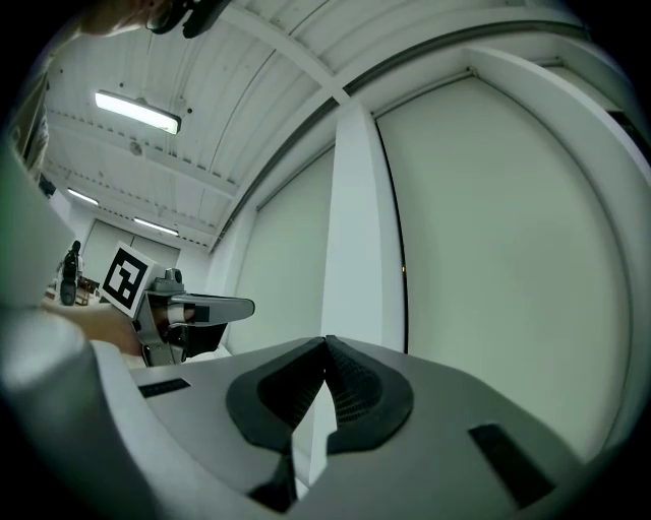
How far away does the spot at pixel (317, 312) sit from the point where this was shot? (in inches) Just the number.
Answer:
27.8
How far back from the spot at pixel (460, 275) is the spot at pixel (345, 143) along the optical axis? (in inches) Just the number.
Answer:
13.4
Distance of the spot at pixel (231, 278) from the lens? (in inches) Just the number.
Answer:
63.5
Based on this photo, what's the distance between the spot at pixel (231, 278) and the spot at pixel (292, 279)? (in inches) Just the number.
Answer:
44.5
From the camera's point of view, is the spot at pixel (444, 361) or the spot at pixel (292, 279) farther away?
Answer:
spot at pixel (292, 279)
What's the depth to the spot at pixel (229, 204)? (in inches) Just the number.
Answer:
94.0
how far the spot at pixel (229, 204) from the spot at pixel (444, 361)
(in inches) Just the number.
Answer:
125.5
